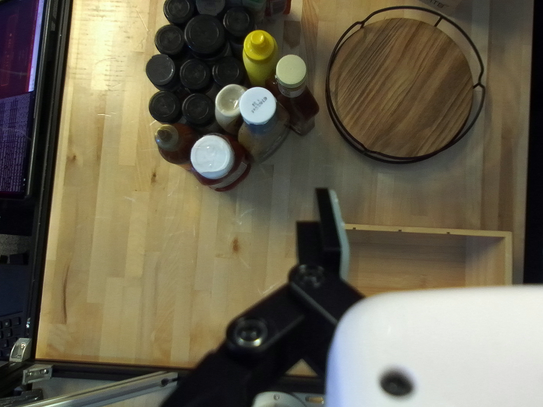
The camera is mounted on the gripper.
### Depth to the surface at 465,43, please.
25.1 inches

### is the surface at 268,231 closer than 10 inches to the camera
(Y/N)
N

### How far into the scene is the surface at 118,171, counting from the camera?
25.8 inches

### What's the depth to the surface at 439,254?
24.4 inches

